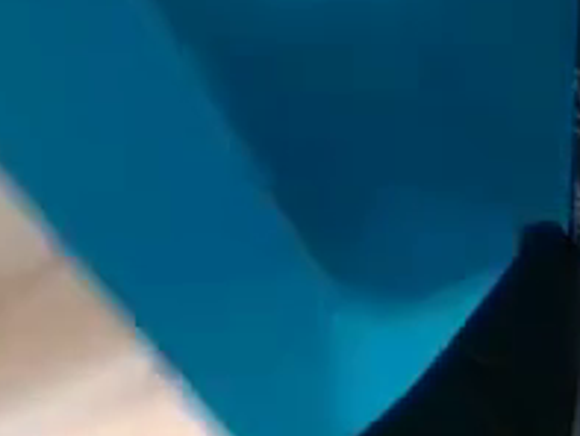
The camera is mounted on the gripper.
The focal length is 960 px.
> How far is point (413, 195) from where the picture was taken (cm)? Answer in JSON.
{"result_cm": 21.9}
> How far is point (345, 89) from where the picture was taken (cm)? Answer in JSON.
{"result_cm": 20.2}
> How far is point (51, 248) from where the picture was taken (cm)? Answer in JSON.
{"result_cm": 22.1}
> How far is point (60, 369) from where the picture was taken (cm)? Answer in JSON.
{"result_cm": 24.1}
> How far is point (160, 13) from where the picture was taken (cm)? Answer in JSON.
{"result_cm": 19.1}
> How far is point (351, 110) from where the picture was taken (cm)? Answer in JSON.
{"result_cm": 20.5}
